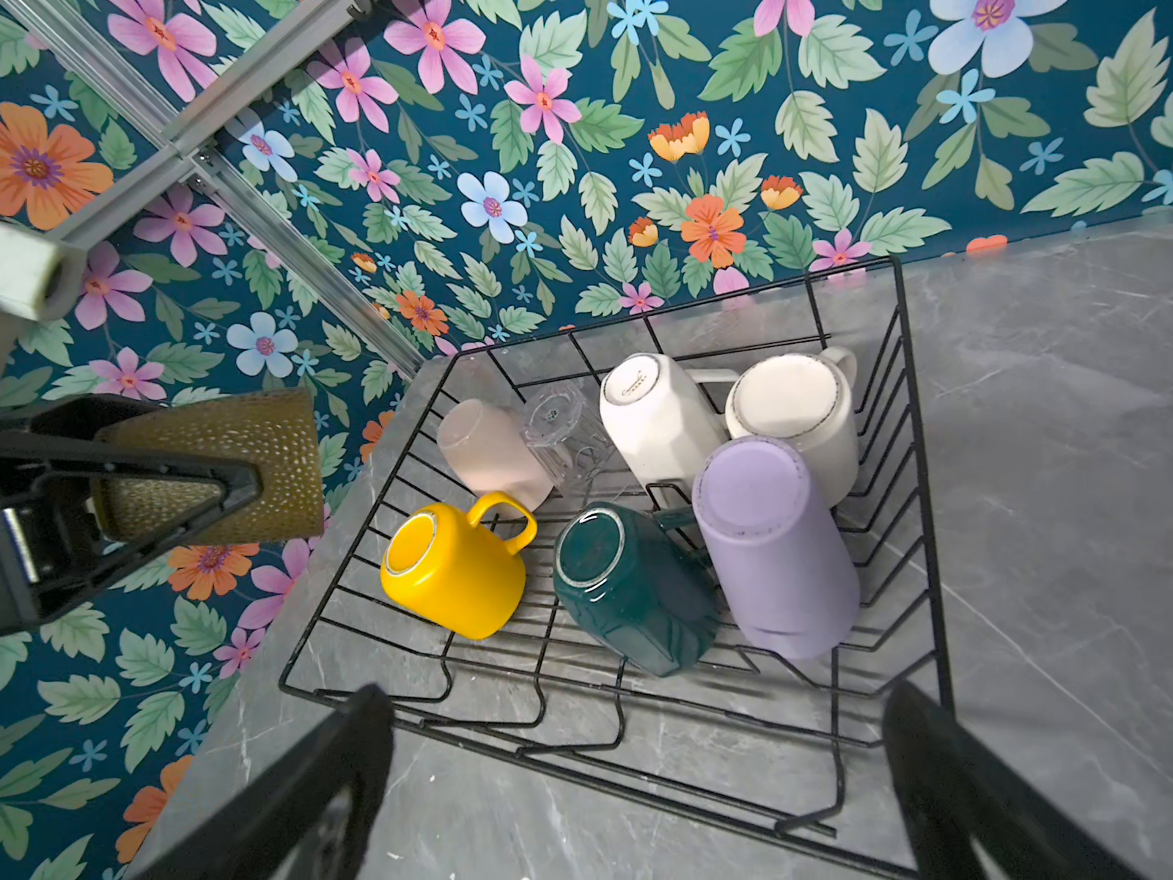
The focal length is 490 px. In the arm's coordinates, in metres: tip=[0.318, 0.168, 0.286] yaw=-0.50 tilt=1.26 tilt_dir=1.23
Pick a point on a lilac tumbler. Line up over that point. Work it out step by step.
Lilac tumbler: at (773, 541)
Spot straight below the gripper: (831, 842)
Offset right in the picture: about 0.017 m (measured parallel to the ground, though from here the point appears left of the landing spot)
Offset up in the picture: about 0.097 m
Picture right, in the arm's axes = (cos(yaw), sin(yaw)) = (cos(-0.50), sin(-0.50)) = (0.878, -0.479)
Picture up, in the arm's axes = (-sin(yaw), cos(yaw)) = (0.479, 0.878)
Move = offset right * picture right + offset up * picture up = 0.017 * (0.878, -0.479) + 0.097 * (0.479, 0.878) = (0.061, 0.077) m
Target = tip + move = (0.318, 0.168) + (0.061, 0.077) = (0.379, 0.245) m
Distance to move = sqrt(0.061^2 + 0.077^2) = 0.098 m
Lined up already (within 0.02 m)? 0.098 >= 0.02, so no
